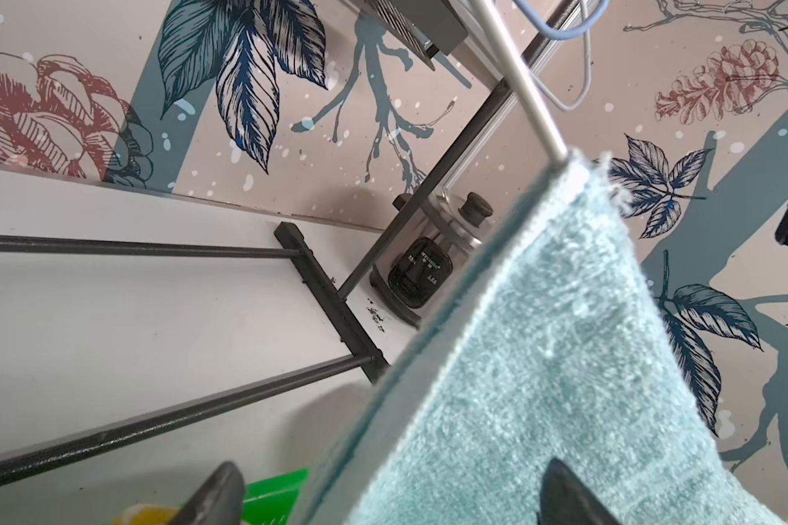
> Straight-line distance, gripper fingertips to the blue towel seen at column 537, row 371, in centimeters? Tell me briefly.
Close to 4.5 centimeters.
